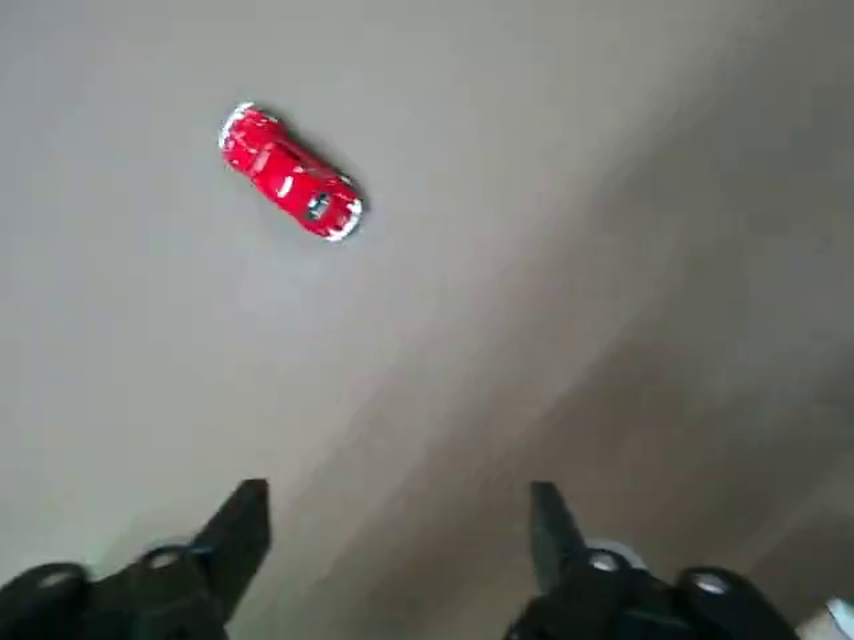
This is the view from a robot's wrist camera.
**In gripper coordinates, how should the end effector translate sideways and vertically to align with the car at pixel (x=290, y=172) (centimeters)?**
Left 9.4 centimeters and up 13.3 centimeters.

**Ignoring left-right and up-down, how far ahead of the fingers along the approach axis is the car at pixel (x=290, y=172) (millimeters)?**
About 227 millimeters.

